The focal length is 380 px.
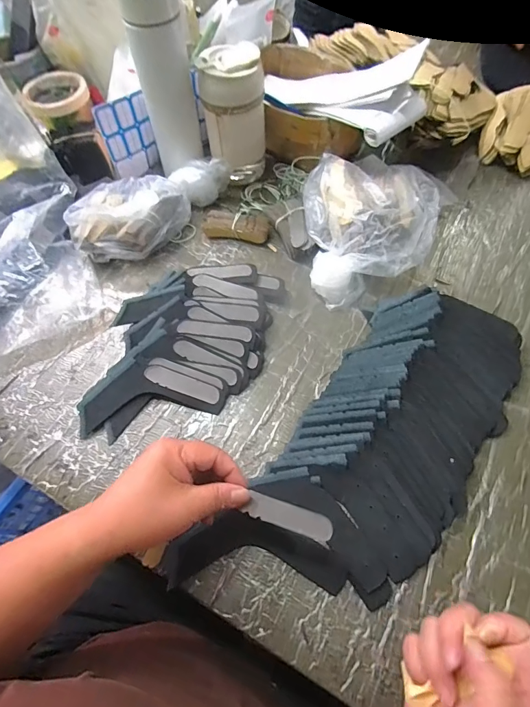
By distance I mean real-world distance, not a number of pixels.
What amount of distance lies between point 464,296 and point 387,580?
32.7cm

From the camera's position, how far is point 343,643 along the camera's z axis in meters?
0.311

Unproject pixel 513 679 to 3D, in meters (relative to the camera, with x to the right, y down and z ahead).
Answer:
(0.150, 0.196, 0.231)

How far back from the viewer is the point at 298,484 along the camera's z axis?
36.7 centimetres

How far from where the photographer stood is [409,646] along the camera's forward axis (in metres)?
0.280

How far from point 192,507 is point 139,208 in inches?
15.12

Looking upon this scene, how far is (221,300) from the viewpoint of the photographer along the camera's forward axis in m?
0.460

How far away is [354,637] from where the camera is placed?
313mm

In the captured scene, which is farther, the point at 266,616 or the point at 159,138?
the point at 159,138

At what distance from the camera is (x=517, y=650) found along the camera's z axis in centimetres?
24.3

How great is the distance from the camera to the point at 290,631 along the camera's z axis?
1.038 feet

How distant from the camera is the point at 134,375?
416 mm

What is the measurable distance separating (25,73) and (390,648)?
2.792ft

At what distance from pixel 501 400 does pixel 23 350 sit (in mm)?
536

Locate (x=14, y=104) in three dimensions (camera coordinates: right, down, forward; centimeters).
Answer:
(-33.7, -33.6, 51.8)

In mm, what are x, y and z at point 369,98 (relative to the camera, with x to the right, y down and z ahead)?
(126, -309, 466)

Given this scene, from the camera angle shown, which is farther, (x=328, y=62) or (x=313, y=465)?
(x=328, y=62)

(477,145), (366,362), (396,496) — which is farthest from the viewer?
(477,145)

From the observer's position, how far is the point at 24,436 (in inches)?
16.00

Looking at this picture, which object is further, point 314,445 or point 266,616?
point 314,445

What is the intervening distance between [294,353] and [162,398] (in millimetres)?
156

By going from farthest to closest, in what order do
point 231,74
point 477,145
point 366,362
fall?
point 477,145
point 231,74
point 366,362

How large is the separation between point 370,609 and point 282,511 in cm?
11.3
